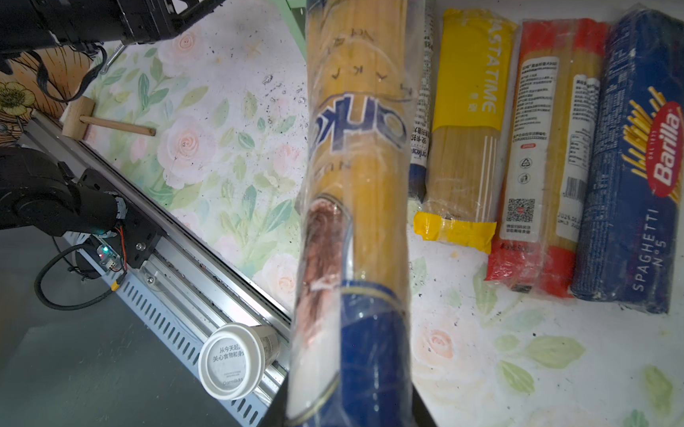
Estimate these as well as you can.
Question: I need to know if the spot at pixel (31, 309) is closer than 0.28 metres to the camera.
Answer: no

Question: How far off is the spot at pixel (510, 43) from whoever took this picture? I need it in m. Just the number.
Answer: 0.316

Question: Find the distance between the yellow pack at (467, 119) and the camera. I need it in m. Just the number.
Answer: 0.298

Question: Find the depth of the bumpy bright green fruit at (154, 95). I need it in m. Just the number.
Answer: no bumpy bright green fruit visible

